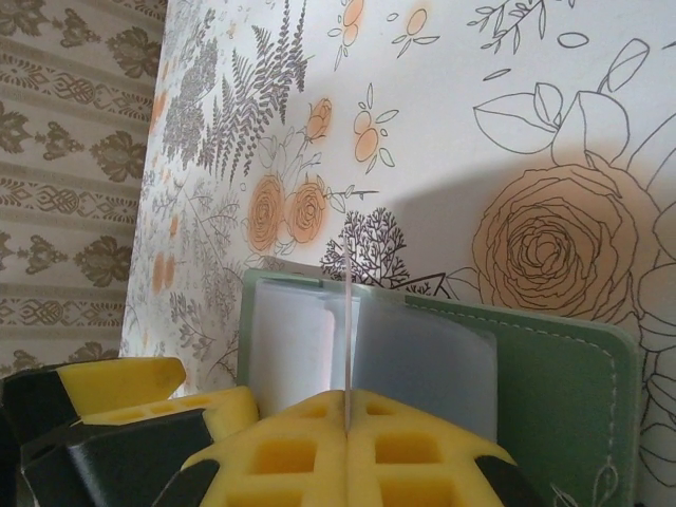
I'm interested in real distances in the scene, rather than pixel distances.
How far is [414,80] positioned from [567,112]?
5.5 cm

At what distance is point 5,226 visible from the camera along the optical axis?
0.483 m

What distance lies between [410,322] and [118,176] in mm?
561

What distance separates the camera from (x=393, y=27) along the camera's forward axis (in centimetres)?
14.3

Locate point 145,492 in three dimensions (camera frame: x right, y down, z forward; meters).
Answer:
(-0.057, 0.069, 0.118)

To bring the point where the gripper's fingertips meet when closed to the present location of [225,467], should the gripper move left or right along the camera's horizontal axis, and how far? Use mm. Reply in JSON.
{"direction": "left", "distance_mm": 18}

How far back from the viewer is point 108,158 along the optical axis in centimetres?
54.2

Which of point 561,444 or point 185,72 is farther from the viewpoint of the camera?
point 185,72

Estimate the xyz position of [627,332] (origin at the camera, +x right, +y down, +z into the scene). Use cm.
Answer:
(5.4, 1.5, 7.7)

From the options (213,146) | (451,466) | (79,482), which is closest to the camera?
(451,466)

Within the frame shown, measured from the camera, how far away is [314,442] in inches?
2.74

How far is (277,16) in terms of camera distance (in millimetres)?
226

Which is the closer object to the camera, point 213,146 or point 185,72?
point 213,146

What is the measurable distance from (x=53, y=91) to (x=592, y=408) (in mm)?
627

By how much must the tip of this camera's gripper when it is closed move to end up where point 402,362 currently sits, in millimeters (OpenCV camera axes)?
(14, -8, 9)

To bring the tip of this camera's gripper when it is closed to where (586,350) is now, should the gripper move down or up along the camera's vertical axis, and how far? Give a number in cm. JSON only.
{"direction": "up", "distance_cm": 1.7}

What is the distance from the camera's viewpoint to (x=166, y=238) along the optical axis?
370 millimetres

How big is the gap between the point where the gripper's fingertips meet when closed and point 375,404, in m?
0.013

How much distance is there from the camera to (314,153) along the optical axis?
0.176 metres

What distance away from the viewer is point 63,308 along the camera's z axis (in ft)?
1.715

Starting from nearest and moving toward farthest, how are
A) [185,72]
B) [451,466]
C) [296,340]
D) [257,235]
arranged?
1. [451,466]
2. [296,340]
3. [257,235]
4. [185,72]

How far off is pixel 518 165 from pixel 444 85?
0.038 m

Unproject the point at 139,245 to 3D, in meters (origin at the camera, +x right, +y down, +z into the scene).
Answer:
(-0.229, -0.009, 0.466)

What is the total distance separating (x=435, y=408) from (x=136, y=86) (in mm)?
610

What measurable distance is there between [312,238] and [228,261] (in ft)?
0.296

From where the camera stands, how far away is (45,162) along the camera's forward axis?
0.502 metres

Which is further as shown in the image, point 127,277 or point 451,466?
point 127,277
